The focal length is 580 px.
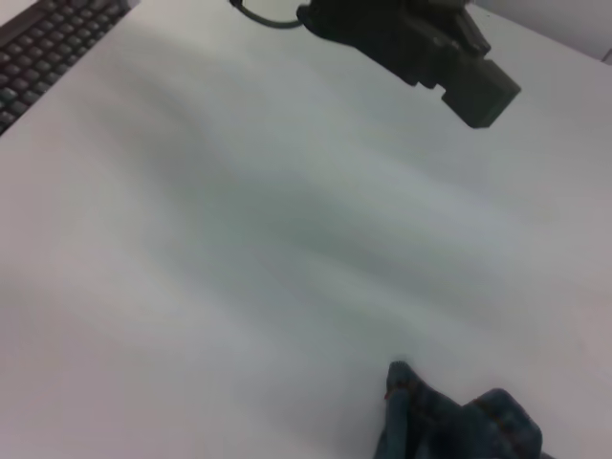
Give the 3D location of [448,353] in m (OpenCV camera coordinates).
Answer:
(0.074, 0.066, 0.316)

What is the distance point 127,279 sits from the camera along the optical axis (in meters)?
0.30

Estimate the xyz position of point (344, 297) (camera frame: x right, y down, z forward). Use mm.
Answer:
(18, 37, 321)

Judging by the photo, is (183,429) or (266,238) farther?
(266,238)

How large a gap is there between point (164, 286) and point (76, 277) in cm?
4.3

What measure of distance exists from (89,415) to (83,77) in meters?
0.22

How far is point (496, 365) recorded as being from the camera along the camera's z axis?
0.32 m

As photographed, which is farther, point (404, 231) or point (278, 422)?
point (404, 231)

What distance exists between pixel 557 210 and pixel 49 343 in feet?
1.09

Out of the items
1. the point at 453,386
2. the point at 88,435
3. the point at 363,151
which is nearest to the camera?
the point at 88,435

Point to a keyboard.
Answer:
(49, 43)

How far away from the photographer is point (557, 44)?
1.821 feet

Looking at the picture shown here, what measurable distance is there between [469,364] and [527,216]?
13.3 cm

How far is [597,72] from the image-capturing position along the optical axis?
0.54 metres

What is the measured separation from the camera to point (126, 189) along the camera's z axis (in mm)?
332

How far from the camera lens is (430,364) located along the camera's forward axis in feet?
1.01

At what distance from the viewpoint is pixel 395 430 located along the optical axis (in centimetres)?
26.4

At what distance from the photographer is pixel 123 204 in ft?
1.07
